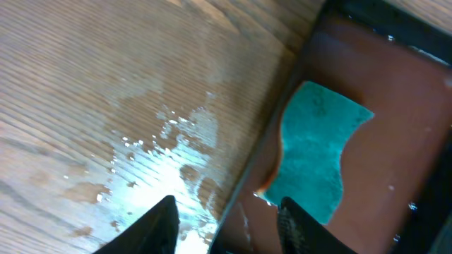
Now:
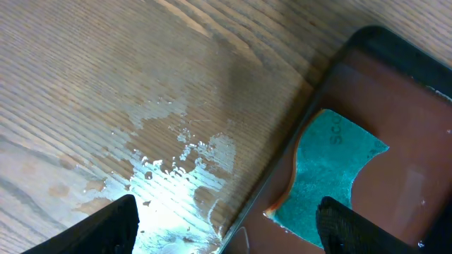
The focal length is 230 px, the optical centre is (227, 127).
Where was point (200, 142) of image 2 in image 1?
[180, 119]
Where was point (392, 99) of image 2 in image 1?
[376, 61]
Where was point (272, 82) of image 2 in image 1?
[250, 50]
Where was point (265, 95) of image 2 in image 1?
[245, 65]
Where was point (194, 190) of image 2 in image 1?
[179, 168]
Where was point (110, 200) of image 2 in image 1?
[94, 185]
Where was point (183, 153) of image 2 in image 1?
[164, 131]
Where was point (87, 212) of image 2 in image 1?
[71, 198]
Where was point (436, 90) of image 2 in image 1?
[420, 49]
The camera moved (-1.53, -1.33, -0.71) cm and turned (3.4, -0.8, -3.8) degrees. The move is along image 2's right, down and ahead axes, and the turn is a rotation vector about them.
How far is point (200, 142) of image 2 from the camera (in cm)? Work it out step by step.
Same point in image 1: (180, 119)
Lens distortion: small
With the camera's turn undone = (180, 119) rotated by (-3.4, 0.8, 3.8) degrees = (184, 130)
Shift in x = 184 - 200 = -16 px
Pixels from centre = 184 - 227 = -43 px
Depth = (focal length × move right - pixels from centre × move ahead) / shift = (230 × (-1.53) - (-43) × (-0.71)) / (-16) = (-351.9 - 30.53) / (-16) = -382.43 / (-16) = 23.9 cm
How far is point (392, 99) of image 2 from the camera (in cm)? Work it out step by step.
Same point in image 1: (376, 61)
Lens distortion: small
With the camera's turn undone = (376, 61) rotated by (-3.4, 0.8, 3.8) degrees = (382, 85)
Shift in y = 85 - 99 = -14 px
Pixels from centre = 85 - 127 = -42 px
Depth = (focal length × move down - pixels from centre × move ahead) / shift = (230 × (-1.33) - (-42) × (-0.71)) / (-14) = (-305.9 - 29.82) / (-14) = -335.72 / (-14) = 24.0 cm
